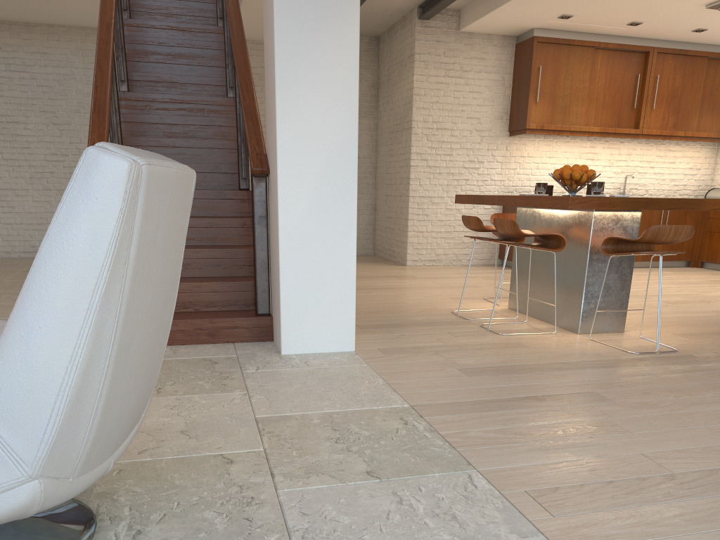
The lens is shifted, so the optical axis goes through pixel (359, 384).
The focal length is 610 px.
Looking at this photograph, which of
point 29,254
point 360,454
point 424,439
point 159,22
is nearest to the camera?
point 360,454

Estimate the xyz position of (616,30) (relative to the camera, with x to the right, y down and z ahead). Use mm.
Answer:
(3043, -4200, 7279)

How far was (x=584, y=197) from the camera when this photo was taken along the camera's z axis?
362 cm

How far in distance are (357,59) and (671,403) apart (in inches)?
92.7

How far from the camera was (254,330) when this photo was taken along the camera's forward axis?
387cm

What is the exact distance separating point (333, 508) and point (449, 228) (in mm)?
6848

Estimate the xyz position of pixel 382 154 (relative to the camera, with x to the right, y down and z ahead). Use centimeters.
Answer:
(32, -332, 884)

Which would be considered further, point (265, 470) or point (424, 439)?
point (424, 439)

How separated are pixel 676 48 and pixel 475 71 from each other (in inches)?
102

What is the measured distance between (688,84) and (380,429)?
26.2ft

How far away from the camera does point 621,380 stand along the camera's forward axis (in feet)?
10.5

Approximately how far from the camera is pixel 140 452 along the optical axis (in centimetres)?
223

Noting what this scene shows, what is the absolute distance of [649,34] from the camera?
7441mm

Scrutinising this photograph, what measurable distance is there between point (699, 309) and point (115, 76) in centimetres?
496

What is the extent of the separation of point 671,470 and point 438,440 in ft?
2.71

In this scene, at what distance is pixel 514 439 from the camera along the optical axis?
240cm

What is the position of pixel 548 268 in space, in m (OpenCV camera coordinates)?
(1.41, -0.87, 4.58)

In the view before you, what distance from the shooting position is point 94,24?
7.60 m

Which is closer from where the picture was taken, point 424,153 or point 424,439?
point 424,439

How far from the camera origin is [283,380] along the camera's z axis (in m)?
3.12

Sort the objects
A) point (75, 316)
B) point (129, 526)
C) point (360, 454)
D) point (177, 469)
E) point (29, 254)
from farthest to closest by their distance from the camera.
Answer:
1. point (29, 254)
2. point (360, 454)
3. point (177, 469)
4. point (129, 526)
5. point (75, 316)

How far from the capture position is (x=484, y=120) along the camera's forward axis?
25.7 feet

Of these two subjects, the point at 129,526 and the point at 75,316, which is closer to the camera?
the point at 75,316
